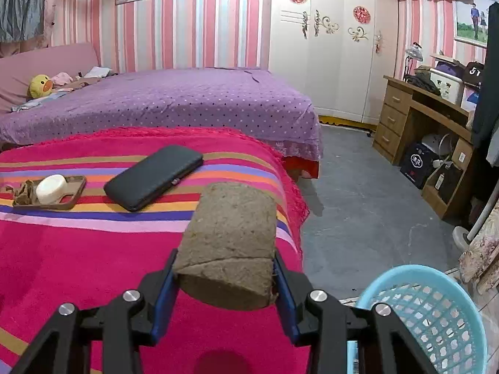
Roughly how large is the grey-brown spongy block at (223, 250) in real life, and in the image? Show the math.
Real size: about 6.6 cm
Edges: (223, 308), (225, 182)
Size in the image = sqrt((225 - 223)^2 + (308 - 182)^2) = 126 px
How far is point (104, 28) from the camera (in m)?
2.114
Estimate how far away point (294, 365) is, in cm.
13.5
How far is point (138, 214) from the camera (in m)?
0.273
